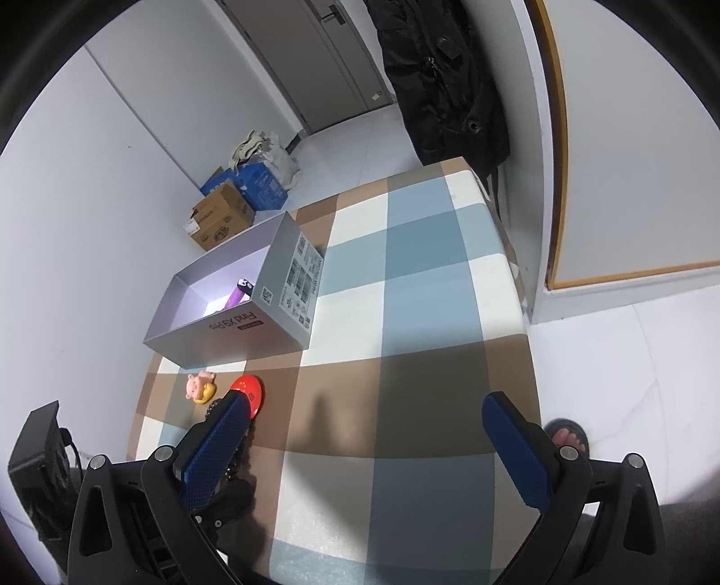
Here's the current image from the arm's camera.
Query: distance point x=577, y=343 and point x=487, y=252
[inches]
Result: 19.6
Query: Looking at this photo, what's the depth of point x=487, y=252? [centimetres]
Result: 17.8
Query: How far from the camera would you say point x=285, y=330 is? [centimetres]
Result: 18.0
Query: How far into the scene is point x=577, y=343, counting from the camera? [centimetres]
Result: 48.3
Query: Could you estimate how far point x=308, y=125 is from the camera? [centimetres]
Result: 206.1
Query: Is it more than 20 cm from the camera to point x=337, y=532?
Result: No
